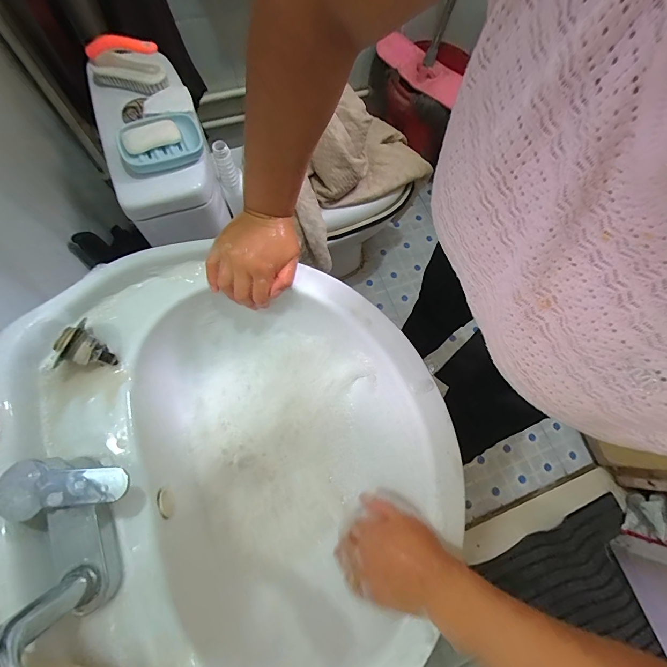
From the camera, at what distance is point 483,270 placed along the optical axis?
0.232m

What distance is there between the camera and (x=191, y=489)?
0.453 meters

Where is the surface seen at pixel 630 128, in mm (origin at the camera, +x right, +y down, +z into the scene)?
(123, -85, 144)

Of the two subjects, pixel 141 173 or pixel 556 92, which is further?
pixel 141 173

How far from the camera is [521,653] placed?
239 mm

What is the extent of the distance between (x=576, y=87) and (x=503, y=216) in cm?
6.3

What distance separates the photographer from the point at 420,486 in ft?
1.291

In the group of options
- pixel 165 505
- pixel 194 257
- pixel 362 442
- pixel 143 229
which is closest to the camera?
pixel 165 505

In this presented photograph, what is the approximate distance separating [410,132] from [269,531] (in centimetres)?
126.0

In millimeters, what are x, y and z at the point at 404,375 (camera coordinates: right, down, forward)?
(84, 50, 413)

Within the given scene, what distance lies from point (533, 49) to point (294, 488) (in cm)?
48.2

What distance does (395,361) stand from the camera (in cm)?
41.7

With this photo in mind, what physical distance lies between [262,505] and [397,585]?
207 millimetres

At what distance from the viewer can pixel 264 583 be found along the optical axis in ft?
1.394

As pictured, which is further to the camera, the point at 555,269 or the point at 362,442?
the point at 362,442

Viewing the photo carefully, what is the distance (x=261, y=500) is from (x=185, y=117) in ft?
2.013

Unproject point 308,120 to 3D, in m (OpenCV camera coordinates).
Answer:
(-0.022, -0.190, 0.309)

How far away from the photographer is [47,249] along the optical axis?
555 mm

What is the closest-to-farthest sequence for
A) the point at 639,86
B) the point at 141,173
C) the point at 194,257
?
the point at 639,86
the point at 194,257
the point at 141,173

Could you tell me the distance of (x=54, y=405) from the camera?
0.369 meters

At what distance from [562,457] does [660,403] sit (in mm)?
1201

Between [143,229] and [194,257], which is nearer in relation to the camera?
[194,257]

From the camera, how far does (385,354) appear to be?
1.376 ft
